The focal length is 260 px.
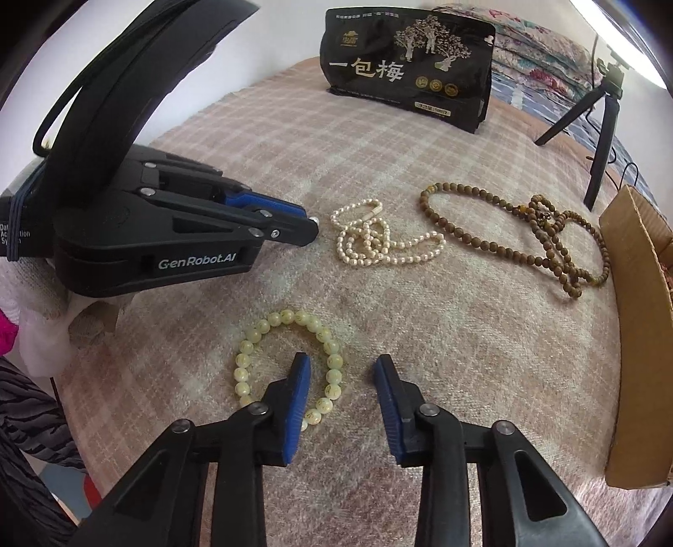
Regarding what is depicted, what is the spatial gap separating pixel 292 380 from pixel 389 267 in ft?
0.280

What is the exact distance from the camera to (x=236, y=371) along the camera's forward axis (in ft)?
0.399

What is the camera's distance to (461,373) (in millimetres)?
115

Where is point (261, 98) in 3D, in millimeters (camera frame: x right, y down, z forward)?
(-124, -312, 319)

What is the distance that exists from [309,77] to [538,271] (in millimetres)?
500

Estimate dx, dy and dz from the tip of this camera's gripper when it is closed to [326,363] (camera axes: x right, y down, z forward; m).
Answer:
(-0.007, -0.001, -0.004)

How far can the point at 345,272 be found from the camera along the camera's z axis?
0.149m

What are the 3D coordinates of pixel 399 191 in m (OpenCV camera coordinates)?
(0.046, -0.075, 0.180)

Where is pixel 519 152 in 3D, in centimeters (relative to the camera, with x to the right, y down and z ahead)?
(21.7, -16.8, 22.0)

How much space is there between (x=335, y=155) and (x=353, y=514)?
0.256 meters

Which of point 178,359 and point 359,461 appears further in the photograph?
point 178,359

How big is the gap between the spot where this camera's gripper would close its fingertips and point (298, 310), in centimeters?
3.7

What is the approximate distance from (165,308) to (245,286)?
63 mm

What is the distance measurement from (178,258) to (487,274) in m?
0.158

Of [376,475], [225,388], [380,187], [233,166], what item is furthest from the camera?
[233,166]

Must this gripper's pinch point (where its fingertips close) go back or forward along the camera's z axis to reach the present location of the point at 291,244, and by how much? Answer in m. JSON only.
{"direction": "forward", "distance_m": 0.034}

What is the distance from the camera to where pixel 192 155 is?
24.0 cm

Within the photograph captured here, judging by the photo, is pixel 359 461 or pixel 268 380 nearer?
pixel 359 461

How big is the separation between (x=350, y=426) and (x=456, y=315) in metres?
0.079

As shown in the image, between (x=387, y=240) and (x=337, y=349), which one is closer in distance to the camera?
(x=337, y=349)

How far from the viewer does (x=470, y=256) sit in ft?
0.482

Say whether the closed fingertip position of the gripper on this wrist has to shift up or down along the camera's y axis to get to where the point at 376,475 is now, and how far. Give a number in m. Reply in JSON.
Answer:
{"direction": "down", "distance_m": 0.047}

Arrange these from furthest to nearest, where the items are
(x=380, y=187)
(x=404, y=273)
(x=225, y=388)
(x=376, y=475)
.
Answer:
(x=380, y=187) → (x=404, y=273) → (x=225, y=388) → (x=376, y=475)

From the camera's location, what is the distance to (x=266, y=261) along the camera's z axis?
15.8cm

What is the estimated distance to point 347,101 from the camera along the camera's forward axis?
28.3 centimetres

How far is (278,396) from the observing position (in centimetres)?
8.6

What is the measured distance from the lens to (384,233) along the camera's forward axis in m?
0.158
